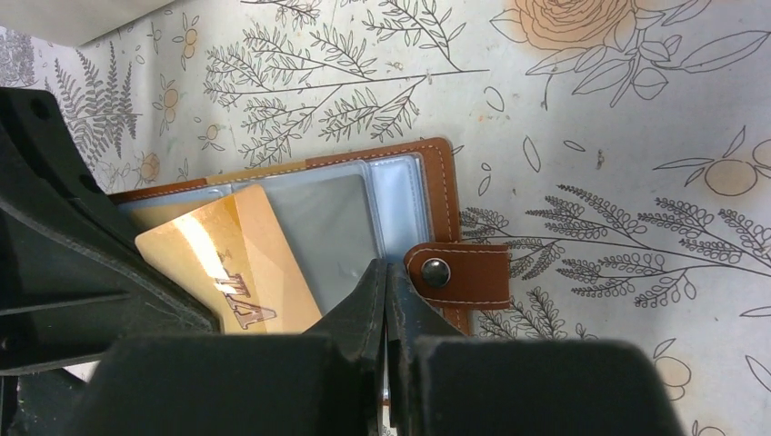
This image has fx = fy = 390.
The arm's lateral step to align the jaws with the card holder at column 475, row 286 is 1 in to the right.
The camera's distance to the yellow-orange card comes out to 6 in.
